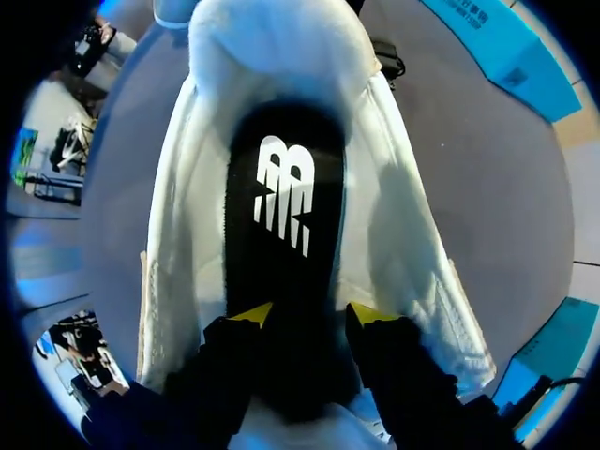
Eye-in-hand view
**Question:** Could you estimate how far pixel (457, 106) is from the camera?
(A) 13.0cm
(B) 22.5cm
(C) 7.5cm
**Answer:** (A) 13.0cm

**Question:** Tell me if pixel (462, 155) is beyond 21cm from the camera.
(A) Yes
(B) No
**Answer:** (B) No

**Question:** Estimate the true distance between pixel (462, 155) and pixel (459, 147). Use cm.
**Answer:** 0.7cm

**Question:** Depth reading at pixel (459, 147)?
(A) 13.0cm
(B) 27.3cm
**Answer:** (A) 13.0cm

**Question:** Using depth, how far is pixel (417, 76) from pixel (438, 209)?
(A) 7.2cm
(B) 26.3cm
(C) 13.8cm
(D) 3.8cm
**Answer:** (C) 13.8cm

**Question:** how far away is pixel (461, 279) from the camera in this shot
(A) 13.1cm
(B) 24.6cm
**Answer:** (A) 13.1cm

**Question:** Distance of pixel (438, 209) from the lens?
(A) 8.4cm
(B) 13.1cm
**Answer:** (B) 13.1cm

